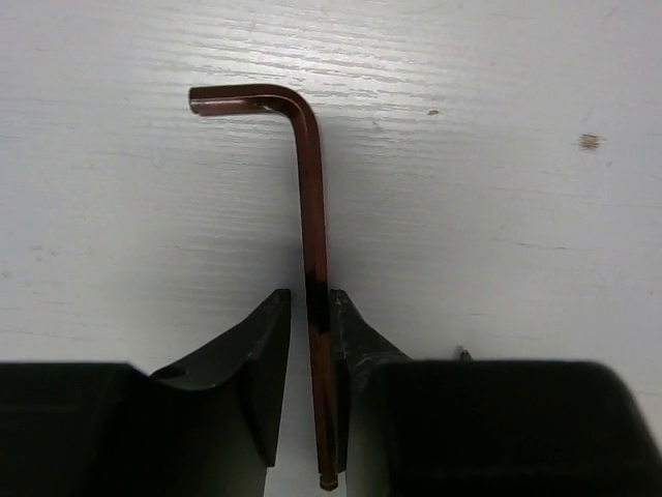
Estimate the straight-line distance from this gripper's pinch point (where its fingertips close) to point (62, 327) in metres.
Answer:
0.094

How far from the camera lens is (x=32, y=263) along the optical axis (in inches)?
5.69

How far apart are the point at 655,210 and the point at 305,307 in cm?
12.9

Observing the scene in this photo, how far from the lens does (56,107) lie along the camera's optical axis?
130mm

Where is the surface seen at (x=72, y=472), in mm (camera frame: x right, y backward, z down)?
(-18, -29, 16)

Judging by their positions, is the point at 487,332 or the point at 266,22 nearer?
the point at 266,22

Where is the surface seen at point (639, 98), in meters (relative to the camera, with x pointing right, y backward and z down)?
(0.103, -0.131, -0.050)

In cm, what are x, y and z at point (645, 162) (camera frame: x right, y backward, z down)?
(11.0, -13.7, -3.1)

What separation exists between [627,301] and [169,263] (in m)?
0.170

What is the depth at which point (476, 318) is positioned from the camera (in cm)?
15.2

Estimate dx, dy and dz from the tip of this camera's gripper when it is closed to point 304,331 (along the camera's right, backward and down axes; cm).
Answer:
(-0.2, -0.3, 1.3)

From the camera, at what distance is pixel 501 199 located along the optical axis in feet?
0.458

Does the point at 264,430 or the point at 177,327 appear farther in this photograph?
the point at 177,327

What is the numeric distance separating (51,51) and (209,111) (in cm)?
5.1

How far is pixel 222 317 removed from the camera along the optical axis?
151 mm

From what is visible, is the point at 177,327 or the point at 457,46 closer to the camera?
the point at 457,46

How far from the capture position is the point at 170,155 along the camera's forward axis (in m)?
0.134

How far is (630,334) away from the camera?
15.5 centimetres

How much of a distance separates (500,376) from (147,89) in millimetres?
134

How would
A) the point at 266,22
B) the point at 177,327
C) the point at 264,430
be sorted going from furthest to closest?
the point at 177,327 > the point at 266,22 > the point at 264,430

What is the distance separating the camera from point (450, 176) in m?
0.137

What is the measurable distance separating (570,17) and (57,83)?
0.162m

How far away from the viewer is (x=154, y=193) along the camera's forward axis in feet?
0.452

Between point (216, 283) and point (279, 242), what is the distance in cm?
2.8

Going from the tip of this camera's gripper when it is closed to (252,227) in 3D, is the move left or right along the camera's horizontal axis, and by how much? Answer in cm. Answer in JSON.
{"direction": "left", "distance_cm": 1.9}

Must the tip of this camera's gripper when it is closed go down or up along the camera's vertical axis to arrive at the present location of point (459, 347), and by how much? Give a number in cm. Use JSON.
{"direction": "down", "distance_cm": 2.0}

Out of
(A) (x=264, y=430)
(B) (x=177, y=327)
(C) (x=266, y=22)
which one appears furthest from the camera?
(B) (x=177, y=327)
